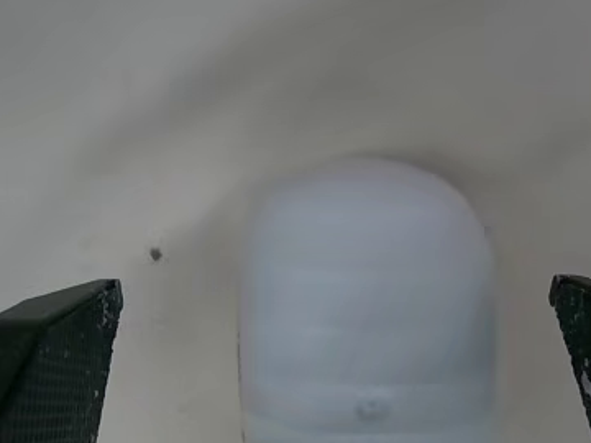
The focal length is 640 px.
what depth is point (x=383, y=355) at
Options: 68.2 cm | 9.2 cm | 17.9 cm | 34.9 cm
9.2 cm
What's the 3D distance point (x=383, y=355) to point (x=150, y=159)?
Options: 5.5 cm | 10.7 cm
5.5 cm
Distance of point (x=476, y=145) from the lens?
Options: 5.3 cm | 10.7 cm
10.7 cm
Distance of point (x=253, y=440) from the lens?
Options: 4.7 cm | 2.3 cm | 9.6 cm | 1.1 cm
9.6 cm
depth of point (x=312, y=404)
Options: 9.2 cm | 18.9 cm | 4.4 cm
9.2 cm
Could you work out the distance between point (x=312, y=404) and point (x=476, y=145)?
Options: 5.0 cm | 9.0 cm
5.0 cm
